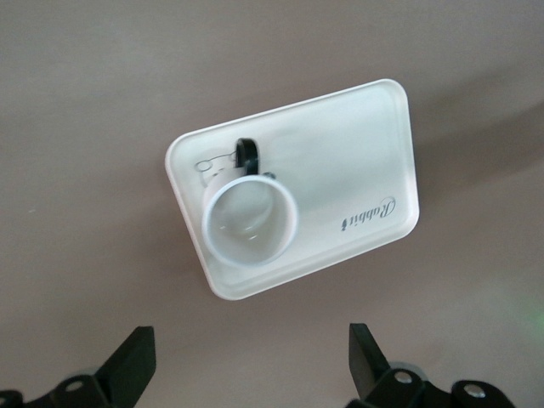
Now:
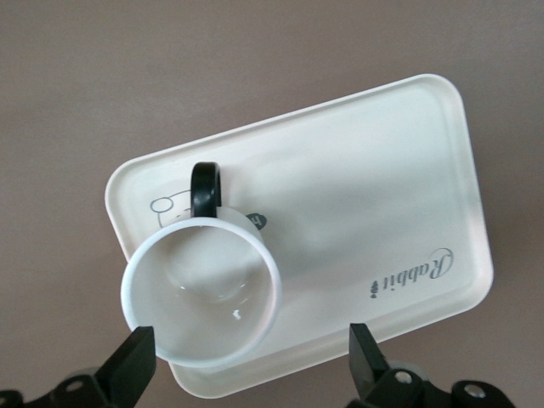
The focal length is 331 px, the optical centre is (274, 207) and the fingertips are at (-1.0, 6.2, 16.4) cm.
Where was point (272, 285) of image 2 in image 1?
[292, 217]
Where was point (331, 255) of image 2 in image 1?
[317, 202]
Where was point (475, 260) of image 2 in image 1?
[409, 205]
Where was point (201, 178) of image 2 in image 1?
[250, 149]
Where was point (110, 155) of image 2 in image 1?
[164, 130]
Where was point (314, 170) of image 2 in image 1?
[309, 143]
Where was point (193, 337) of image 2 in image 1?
[238, 252]
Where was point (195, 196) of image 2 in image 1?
[247, 160]
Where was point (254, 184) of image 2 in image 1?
[268, 152]
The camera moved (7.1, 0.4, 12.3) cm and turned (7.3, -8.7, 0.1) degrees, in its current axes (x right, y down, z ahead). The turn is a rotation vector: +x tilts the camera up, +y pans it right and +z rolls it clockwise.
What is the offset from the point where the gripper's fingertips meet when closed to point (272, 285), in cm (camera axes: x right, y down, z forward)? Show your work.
In image 1: (292, 217)
Lens distortion: small
Without the rotation = (292, 217) rotated by (-7.3, 8.7, -0.1) degrees = (344, 260)
Disparity in x = 344 - 272 = 72 px
Pixels from centre = 344 - 274 = 70 px
Depth = (focal length * move right - pixels from centre * move ahead) / disparity = (331 * 7.1 - 70 * 12.3) / 72 = (2350.1 - 861) / 72 = 1489.1 / 72 = 20.7 cm
Right of the camera = (x - centre x) * depth / focal length = (272 - 274) * 20.7 / 331 = -0.1 cm
Down from the camera = (y - centre y) * depth / focal length = (285 - 207) * 20.7 / 331 = 4.9 cm
Offset = (right, down, depth) - fingertips = (-0.1, 4.9, 20.7) - (-1.0, 6.2, 16.4) = (0.9, -1.3, 4.3) cm
Would the fingertips close on that exact spot? no
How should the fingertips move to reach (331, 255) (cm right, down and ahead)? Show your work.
In image 1: (317, 202)
Lens distortion: small
Without the rotation = (317, 202) rotated by (-7.3, 8.7, -0.1) degrees = (370, 245)
Disparity in x = 370 - 331 = 39 px
Pixels from centre = 370 - 274 = 96 px
Depth = (focal length * move right - pixels from centre * move ahead) / disparity = (331 * 7.1 - 96 * 12.3) / 39 = (2350.1 - 1180.8) / 39 = 1169.3 / 39 = 30.0 cm
Right of the camera = (x - centre x) * depth / focal length = (331 - 274) * 30.0 / 331 = 5.2 cm
Down from the camera = (y - centre y) * depth / focal length = (255 - 207) * 30.0 / 331 = 4.4 cm
Offset = (right, down, depth) - fingertips = (5.2, 4.4, 30.0) - (-1.0, 6.2, 16.4) = (6.2, -1.8, 13.6) cm
Would the fingertips close on that exact spot? no
